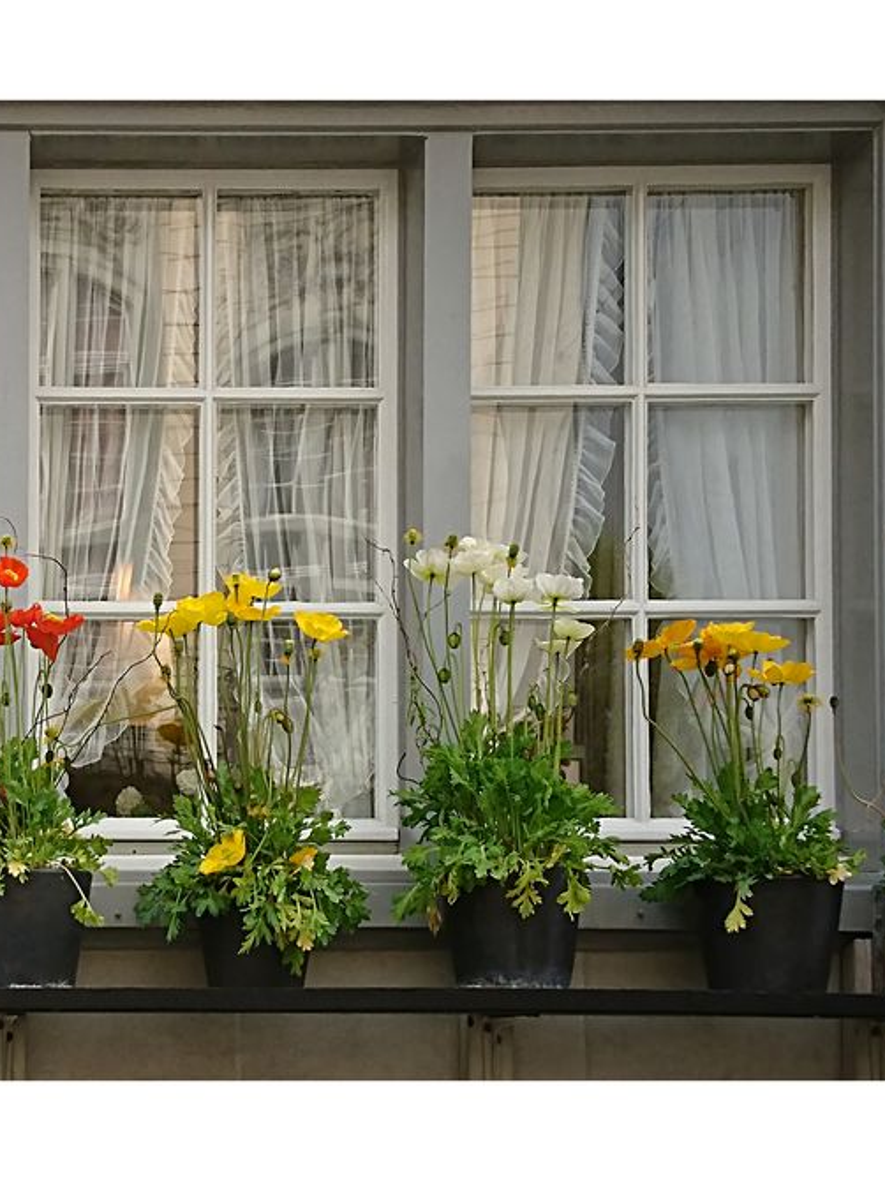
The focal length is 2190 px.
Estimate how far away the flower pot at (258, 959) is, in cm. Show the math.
Edge pixels: (202, 960), (308, 961)
Actual span ≈ 20.4 cm
Span in the image = √((308 − 202)² + (961 − 960)²) = 106 px
Depth = focal length × actual span / span in the image = 2190 × 20.4 / 106 = 421.5 cm
